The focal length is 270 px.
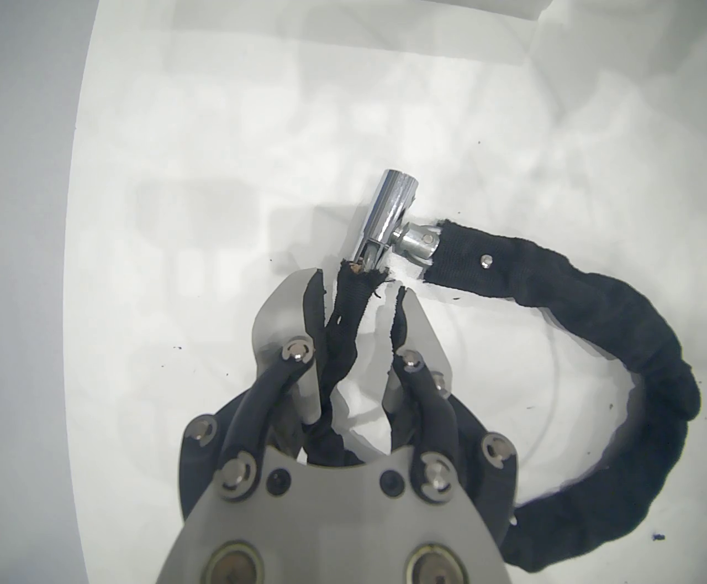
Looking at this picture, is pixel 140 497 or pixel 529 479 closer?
pixel 529 479

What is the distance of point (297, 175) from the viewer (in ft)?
0.48

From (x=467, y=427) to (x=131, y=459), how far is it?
0.830ft

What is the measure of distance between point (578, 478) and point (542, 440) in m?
0.04

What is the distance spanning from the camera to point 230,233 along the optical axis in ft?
0.52

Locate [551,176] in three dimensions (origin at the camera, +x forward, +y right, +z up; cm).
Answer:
(12.9, 10.9, 6.2)

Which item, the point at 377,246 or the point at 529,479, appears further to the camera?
the point at 529,479

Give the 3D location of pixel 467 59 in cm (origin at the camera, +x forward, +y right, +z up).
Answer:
(12.6, 6.6, 12.1)

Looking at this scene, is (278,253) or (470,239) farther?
(278,253)

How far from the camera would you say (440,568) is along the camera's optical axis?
0.149 feet

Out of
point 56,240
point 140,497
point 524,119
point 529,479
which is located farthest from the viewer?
point 140,497

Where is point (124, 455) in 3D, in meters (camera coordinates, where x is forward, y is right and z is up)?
(0.199, -0.171, -0.127)

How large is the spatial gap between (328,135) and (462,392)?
0.536 feet

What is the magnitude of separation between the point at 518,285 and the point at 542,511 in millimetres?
142

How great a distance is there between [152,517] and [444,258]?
0.30 meters

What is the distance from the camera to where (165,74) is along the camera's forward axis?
0.491ft

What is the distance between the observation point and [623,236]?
5.00 inches

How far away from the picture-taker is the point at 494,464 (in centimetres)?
6.6

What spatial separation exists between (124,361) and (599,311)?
29.0 centimetres

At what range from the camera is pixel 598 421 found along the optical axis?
5.59 inches

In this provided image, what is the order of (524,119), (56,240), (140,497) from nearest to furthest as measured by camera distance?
(524,119)
(56,240)
(140,497)

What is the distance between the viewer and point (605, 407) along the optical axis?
0.14 m

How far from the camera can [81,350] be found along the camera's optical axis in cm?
18.9
